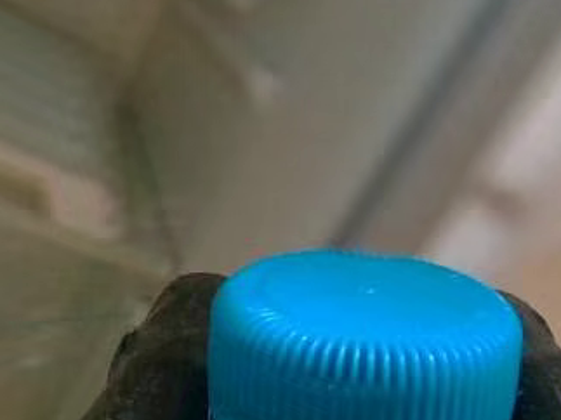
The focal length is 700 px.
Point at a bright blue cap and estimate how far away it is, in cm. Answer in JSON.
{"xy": [363, 372], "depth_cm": 5.9}
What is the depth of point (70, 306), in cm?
34.2
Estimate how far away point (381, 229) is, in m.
0.22
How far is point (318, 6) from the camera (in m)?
0.28
